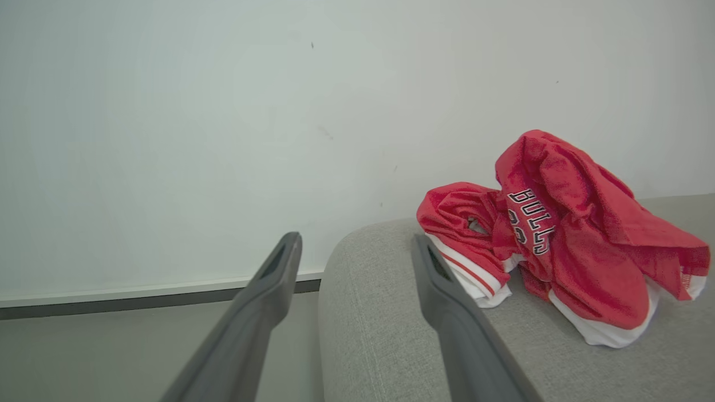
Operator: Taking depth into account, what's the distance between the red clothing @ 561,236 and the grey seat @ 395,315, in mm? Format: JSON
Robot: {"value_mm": 169}
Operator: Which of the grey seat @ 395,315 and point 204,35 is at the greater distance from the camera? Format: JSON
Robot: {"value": "point 204,35"}
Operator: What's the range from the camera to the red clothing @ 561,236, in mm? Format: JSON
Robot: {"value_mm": 236}
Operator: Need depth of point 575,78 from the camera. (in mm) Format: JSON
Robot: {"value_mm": 649}
